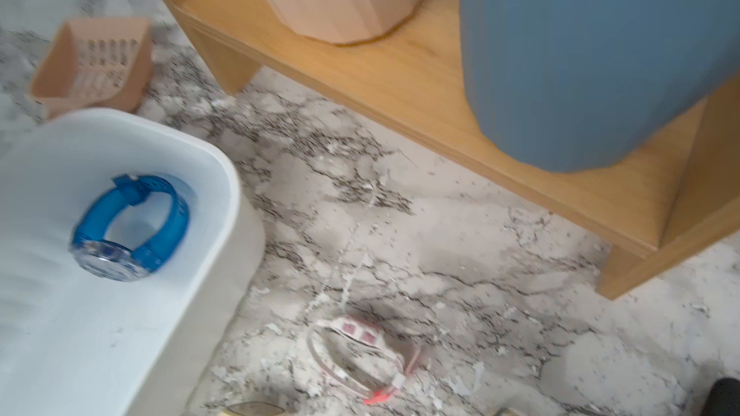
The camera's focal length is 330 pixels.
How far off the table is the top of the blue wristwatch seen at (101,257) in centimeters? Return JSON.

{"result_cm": 3.9}

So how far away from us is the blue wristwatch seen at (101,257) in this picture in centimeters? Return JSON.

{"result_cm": 21.4}

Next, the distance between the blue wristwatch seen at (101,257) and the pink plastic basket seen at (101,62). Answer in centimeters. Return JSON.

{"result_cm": 22.8}

